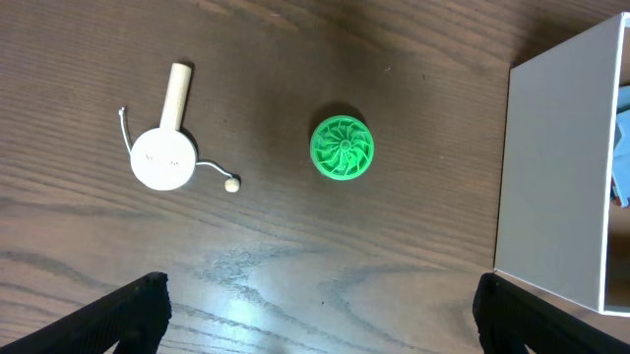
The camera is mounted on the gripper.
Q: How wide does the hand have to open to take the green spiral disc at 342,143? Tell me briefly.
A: I'd say 0.050m.
